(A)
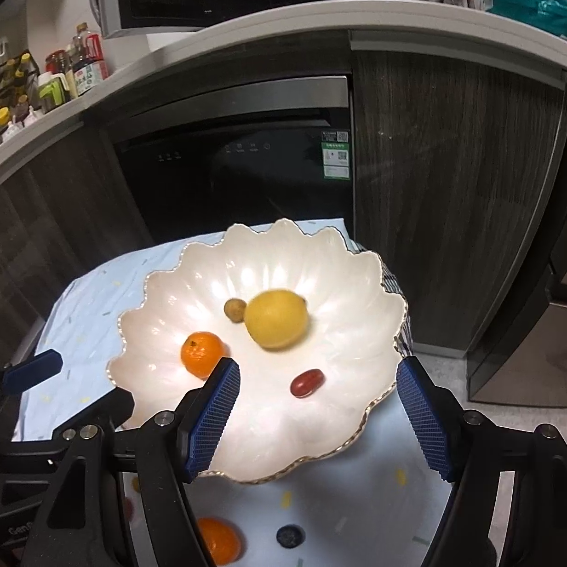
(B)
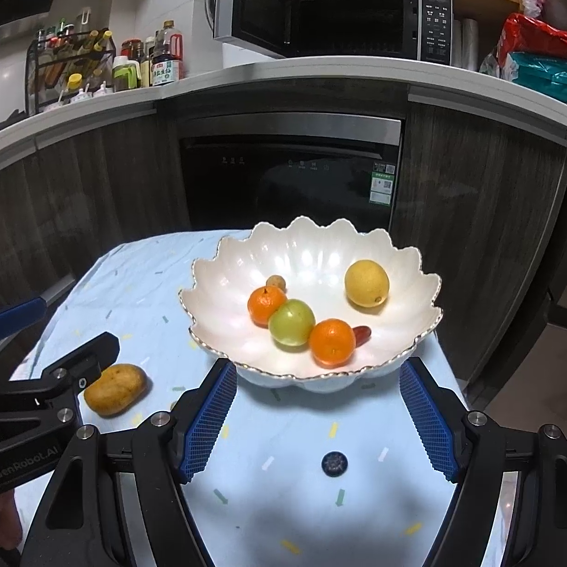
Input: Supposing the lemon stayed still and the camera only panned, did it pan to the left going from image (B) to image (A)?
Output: no
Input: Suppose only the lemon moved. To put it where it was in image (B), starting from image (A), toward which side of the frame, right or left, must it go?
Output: right
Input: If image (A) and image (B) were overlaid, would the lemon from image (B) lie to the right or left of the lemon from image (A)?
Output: right
